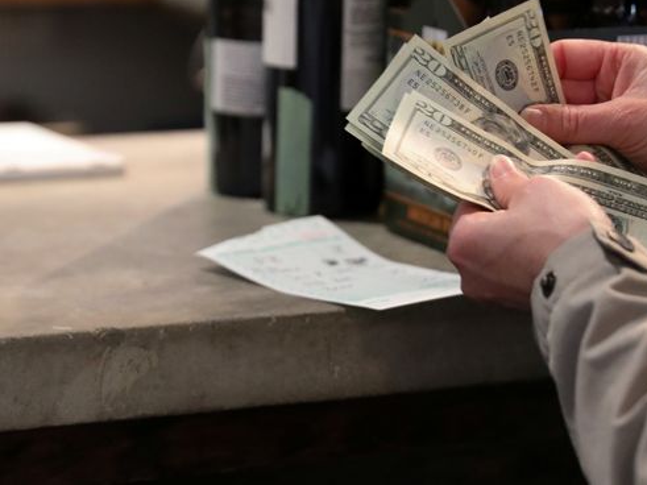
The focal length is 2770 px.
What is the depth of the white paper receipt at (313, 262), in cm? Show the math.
Opposite edges: (213, 244), (462, 294)
Real size ~ 14.9 cm
Size in pixels = sqrt((462 - 213)**2 + (294 - 244)**2) = 254 px
Depth = focal length * real size / size in pixels = 2770 * 14.9 / 254 = 162.5 cm
